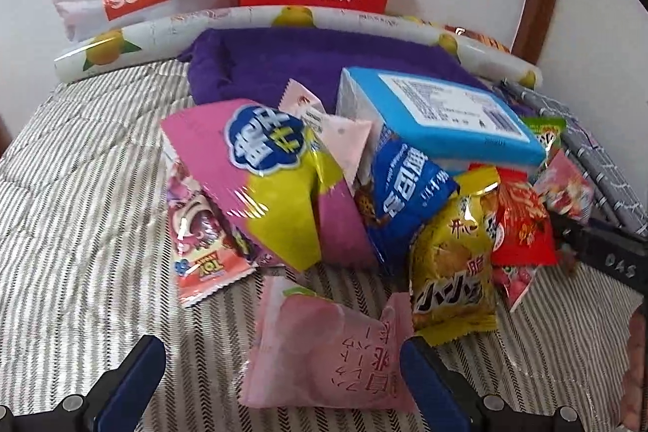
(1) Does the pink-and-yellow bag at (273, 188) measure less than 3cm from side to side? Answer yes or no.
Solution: No
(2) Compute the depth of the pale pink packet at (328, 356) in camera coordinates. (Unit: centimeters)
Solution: Roughly 11.1cm
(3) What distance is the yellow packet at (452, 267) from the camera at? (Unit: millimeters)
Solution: Roughly 119mm
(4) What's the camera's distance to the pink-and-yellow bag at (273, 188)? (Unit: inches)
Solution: Roughly 4.4in
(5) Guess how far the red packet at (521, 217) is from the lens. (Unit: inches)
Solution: Roughly 5.1in
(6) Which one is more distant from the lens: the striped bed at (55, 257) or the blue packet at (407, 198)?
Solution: The striped bed
